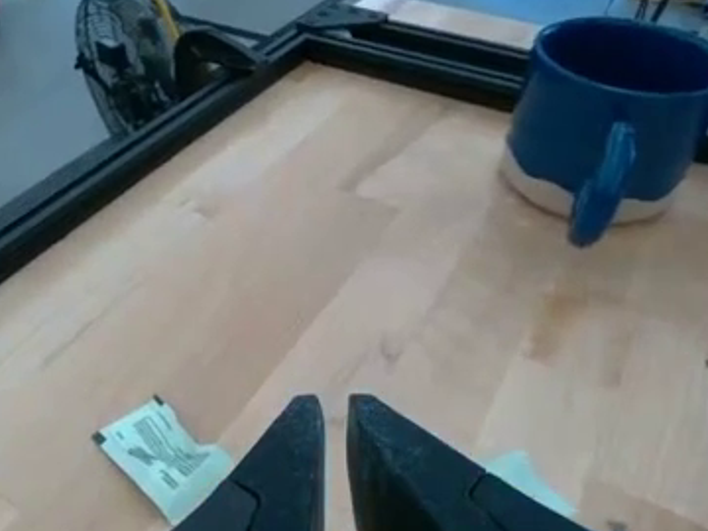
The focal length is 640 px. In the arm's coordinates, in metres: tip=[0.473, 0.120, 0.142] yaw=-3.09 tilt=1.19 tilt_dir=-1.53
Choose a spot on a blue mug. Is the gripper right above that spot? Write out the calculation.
Blue mug: pixel (634, 148)
Spot straight below the gripper: below the picture
Offset right in the picture ≈ 0.181 m
Offset up in the picture ≈ 0.230 m
Picture right, in the arm's axes = (cos(yaw), sin(yaw)) = (cos(-3.09), sin(-3.09)) = (-0.999, -0.052)
Picture up, in the arm's axes = (-sin(yaw), cos(yaw)) = (0.052, -0.999)
Move = offset right × picture right + offset up × picture up = 0.181 × (-0.999, -0.052) + 0.230 × (0.052, -0.999) = (-0.169, -0.239) m
Goal = tip + move = (0.473, 0.120) + (-0.169, -0.239) = (0.304, -0.119) m
Length of the move = √((-0.169)² + (-0.239)²) = 0.293 m
Lined up (within 0.02 m)? 0.293 ≥ 0.02, so no
